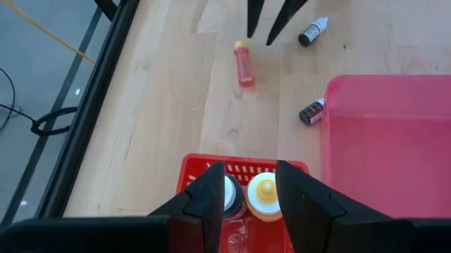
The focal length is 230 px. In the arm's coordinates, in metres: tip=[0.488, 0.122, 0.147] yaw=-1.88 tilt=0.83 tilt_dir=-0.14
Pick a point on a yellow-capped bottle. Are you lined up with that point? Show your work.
Yellow-capped bottle: at (263, 196)
Where the gripper would land if lowered straight down: (255, 187)
Error right in the picture ~ 0.004 m
Error up in the picture ~ -0.006 m
Picture right, in the arm's axes = (cos(yaw), sin(yaw)) = (cos(-1.88), sin(-1.88)) = (-0.304, -0.953)
Picture up, in the arm's axes = (-sin(yaw), cos(yaw)) = (0.953, -0.304)
Move = error right * picture right + error up * picture up = 0.004 * (-0.304, -0.953) + (-0.006) * (0.953, -0.304) = (-0.007, -0.002) m
New position = tip + move = (0.488, 0.122) + (-0.007, -0.002) = (0.481, 0.120) m
Distance to move = sqrt((-0.007)**2 + (-0.002)**2) = 0.007 m
Lined up (within 0.02 m)? 0.007 < 0.02, so yes
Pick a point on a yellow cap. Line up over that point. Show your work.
Yellow cap: at (242, 44)
Where the gripper would land if lowered straight down: (255, 187)
Error right in the picture ~ -0.013 m
Error up in the picture ~ 0.211 m
Picture right, in the arm's axes = (cos(yaw), sin(yaw)) = (cos(-1.88), sin(-1.88)) = (-0.304, -0.953)
Picture up, in the arm's axes = (-sin(yaw), cos(yaw)) = (0.953, -0.304)
Move = error right * picture right + error up * picture up = -0.013 * (-0.304, -0.953) + 0.211 * (0.953, -0.304) = (0.205, -0.052) m
New position = tip + move = (0.488, 0.122) + (0.205, -0.052) = (0.693, 0.070) m
Distance to move = sqrt(0.205**2 + (-0.052)**2) = 0.211 m
Already lined up (within 0.02 m)? 0.211 >= 0.02, so no
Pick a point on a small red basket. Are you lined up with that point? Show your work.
Small red basket: at (244, 167)
Where the gripper would land if lowered straight down: (255, 187)
Error right in the picture ~ -0.014 m
Error up in the picture ~ 0.029 m
Picture right, in the arm's axes = (cos(yaw), sin(yaw)) = (cos(-1.88), sin(-1.88)) = (-0.304, -0.953)
Picture up, in the arm's axes = (-sin(yaw), cos(yaw)) = (0.953, -0.304)
Move = error right * picture right + error up * picture up = -0.014 * (-0.304, -0.953) + 0.029 * (0.953, -0.304) = (0.032, 0.005) m
New position = tip + move = (0.488, 0.122) + (0.032, 0.005) = (0.520, 0.127) m
Distance to move = sqrt(0.032**2 + 0.005**2) = 0.032 m
Lined up (within 0.02 m)? 0.032 >= 0.02, so no
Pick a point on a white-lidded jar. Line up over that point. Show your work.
White-lidded jar: at (230, 195)
Where the gripper would land if lowered straight down: (255, 187)
Error right in the picture ~ -0.018 m
Error up in the picture ~ -0.004 m
Picture right, in the arm's axes = (cos(yaw), sin(yaw)) = (cos(-1.88), sin(-1.88)) = (-0.304, -0.953)
Picture up, in the arm's axes = (-sin(yaw), cos(yaw)) = (0.953, -0.304)
Move = error right * picture right + error up * picture up = -0.018 * (-0.304, -0.953) + (-0.004) * (0.953, -0.304) = (0.002, 0.018) m
New position = tip + move = (0.488, 0.122) + (0.002, 0.018) = (0.490, 0.140) m
Distance to move = sqrt(0.002**2 + 0.018**2) = 0.018 m
Already lined up (within 0.02 m)? 0.018 < 0.02, so yes
